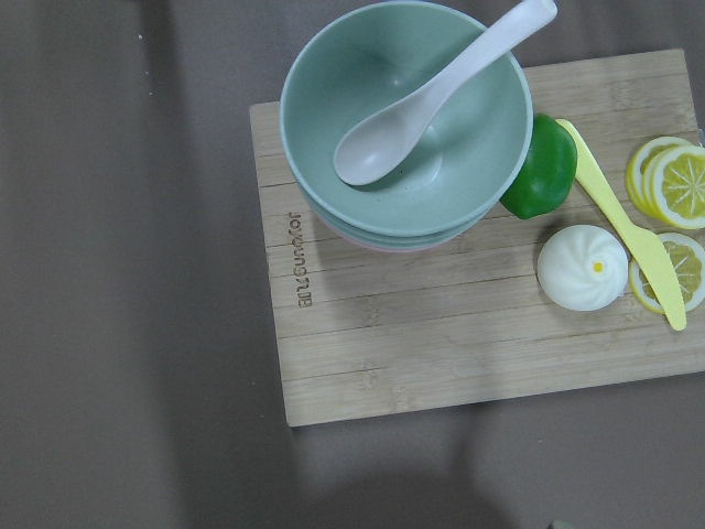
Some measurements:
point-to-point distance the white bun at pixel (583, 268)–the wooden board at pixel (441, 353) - 11.4 cm
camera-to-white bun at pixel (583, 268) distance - 34.0 cm
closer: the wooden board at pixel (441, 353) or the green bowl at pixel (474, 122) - the green bowl
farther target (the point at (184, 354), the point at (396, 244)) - the point at (184, 354)
